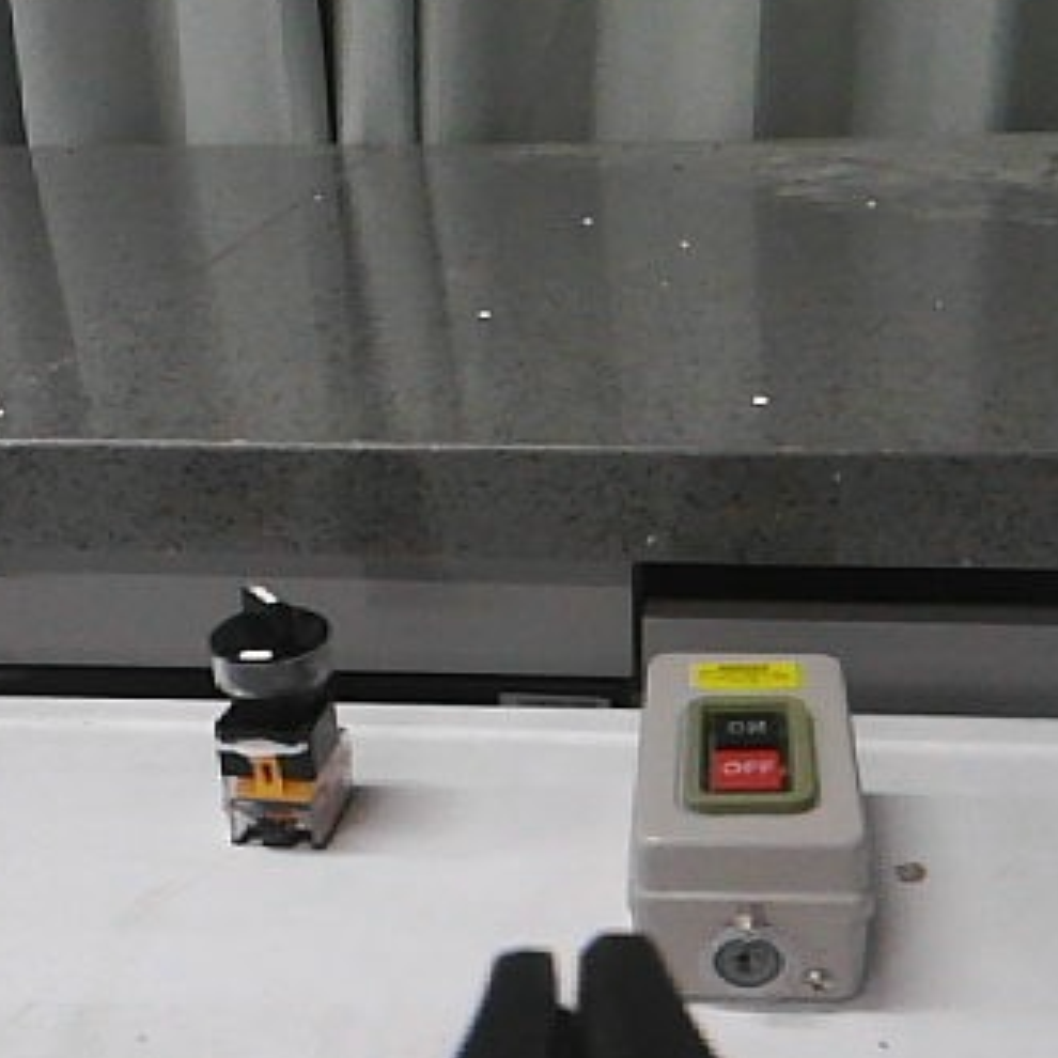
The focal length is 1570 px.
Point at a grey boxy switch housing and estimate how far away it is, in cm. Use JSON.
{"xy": [751, 876], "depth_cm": 37.8}
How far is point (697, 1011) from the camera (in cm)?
39.5
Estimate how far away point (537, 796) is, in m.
0.489
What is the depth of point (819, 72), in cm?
107.1
